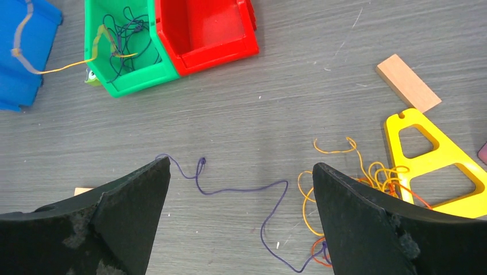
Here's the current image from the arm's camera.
Measured from the fingertips, the red bin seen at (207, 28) is 316mm away.
The approach-axis offset between the TCP and the yellow plastic triangle is 21mm.
The TCP must translate sideways to align with the small wooden block seen at (413, 91), by 193mm right.
Only counting the approach direction, the small wooden block seen at (413, 91) is forward of the fingertip plane by 137mm.
In the left-right direction, the yellow plastic triangle is displaced from the claw by 224mm right.
